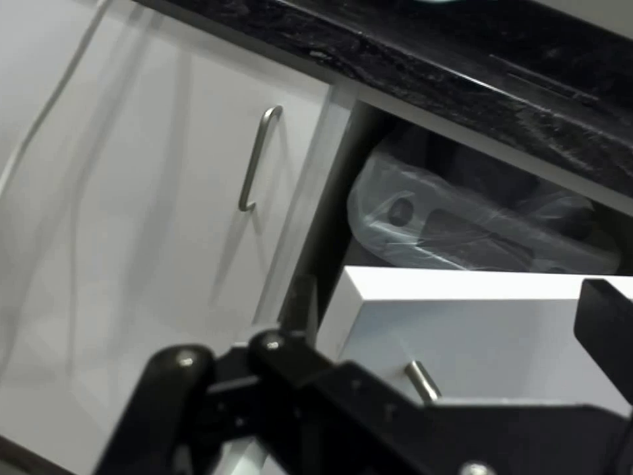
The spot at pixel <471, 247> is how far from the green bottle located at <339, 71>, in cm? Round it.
Not in this picture.
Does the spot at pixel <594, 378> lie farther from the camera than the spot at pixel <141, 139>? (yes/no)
No.
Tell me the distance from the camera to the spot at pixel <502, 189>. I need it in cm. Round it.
48 cm.
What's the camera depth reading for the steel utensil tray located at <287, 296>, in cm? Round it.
Not in frame.
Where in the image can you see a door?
<488, 342>
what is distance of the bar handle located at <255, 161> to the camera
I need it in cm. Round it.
46 cm.
